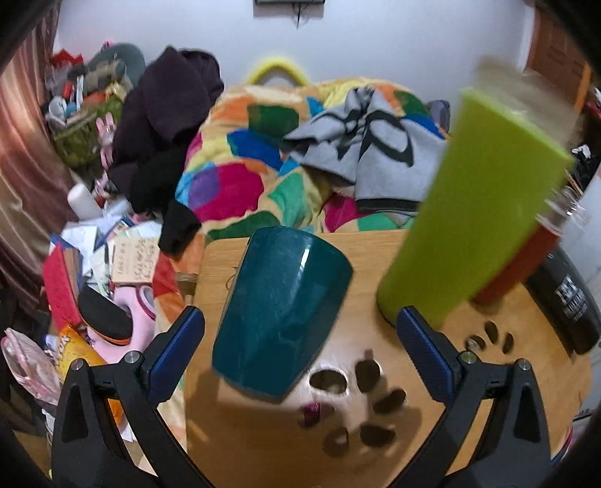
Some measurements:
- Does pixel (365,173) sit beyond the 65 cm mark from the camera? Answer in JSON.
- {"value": false}
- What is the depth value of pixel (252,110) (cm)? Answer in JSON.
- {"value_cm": 54}
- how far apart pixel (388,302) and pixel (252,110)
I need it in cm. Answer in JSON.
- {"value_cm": 58}
